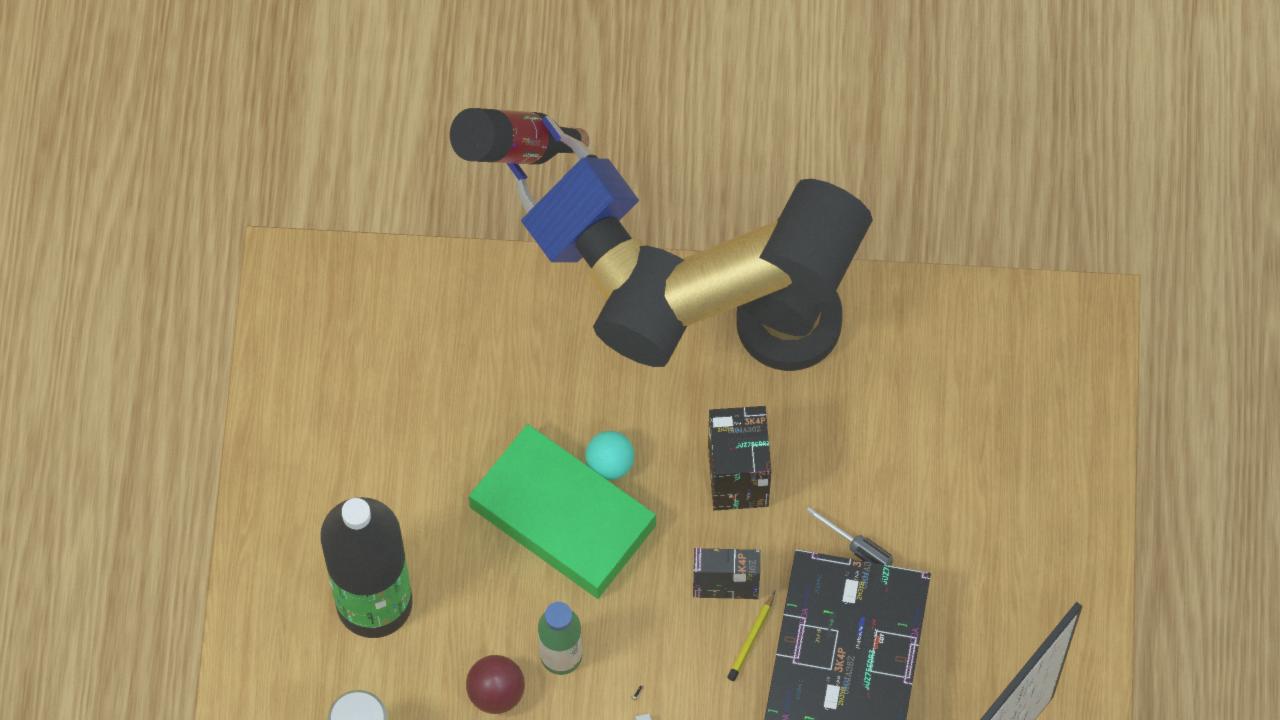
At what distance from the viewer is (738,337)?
4766 millimetres

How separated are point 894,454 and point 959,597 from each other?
0.19 meters

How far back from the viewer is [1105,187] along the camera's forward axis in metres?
5.56

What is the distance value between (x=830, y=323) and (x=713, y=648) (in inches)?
16.14

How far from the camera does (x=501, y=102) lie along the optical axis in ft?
18.41

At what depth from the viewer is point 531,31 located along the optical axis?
5651 mm

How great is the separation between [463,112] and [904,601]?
74.1 centimetres

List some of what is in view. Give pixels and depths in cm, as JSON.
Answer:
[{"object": "pencil", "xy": [750, 639], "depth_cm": 462.1}, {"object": "bottle", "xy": [367, 567], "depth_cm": 441.1}]

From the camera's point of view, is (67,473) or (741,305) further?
(67,473)

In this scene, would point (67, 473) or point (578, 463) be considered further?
point (67, 473)

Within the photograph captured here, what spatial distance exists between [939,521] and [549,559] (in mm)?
452

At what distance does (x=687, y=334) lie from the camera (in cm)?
476.8

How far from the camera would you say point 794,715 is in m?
4.54

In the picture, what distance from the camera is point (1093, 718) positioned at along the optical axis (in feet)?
15.08

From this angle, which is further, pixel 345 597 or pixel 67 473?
pixel 67 473

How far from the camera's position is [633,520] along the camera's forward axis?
463.8 cm

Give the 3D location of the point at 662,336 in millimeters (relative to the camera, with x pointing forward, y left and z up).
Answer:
(4522, -25, 26)

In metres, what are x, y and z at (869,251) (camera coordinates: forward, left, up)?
(5.529, -0.312, 0.147)
